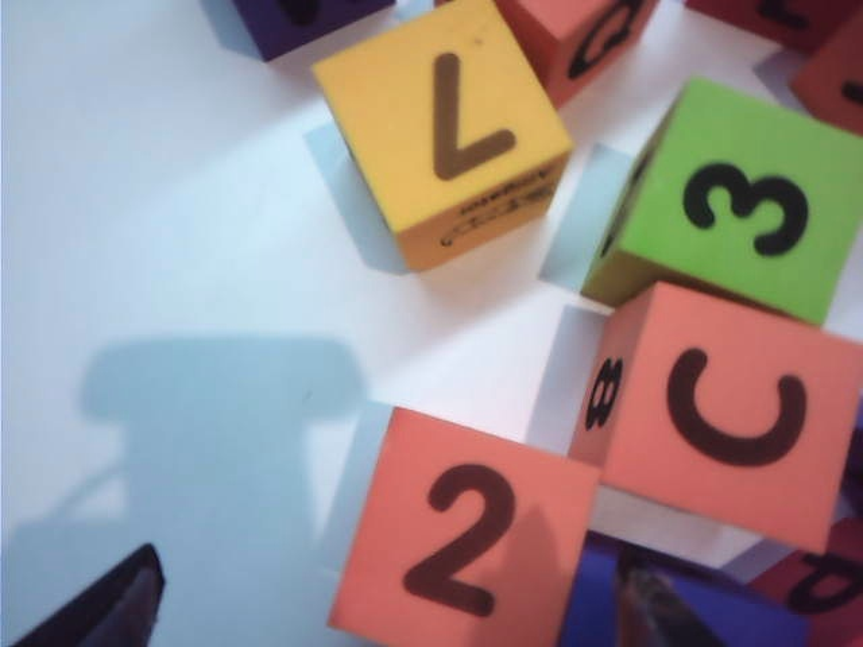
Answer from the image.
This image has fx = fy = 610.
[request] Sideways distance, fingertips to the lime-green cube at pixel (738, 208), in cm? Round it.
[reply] right 8 centimetres
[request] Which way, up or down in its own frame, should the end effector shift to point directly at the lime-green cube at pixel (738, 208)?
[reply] up
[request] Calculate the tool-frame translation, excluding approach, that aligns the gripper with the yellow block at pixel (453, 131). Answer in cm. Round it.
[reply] right 1 centimetre, up 5 centimetres
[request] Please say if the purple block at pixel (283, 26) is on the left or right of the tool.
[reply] left
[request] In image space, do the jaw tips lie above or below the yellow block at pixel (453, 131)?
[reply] below
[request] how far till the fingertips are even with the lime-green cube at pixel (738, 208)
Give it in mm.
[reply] 79 millimetres
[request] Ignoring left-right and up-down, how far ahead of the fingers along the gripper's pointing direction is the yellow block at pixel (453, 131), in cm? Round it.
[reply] 9 centimetres
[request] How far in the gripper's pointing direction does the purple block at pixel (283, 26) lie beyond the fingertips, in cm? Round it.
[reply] 16 centimetres
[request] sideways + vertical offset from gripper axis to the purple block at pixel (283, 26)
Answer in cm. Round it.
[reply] left 4 centimetres / up 7 centimetres
